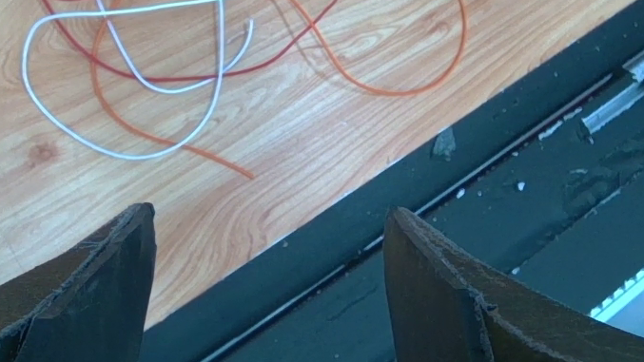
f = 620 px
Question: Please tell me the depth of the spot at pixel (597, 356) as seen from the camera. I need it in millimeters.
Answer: 66 millimeters.

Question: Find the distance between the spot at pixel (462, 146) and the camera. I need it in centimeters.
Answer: 41.9 centimeters.

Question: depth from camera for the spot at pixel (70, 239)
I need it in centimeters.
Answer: 33.8 centimeters.

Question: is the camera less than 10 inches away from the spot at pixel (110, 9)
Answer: No.

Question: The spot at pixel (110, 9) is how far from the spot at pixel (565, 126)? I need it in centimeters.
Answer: 30.7 centimeters.

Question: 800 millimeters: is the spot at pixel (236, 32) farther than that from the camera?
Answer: No.

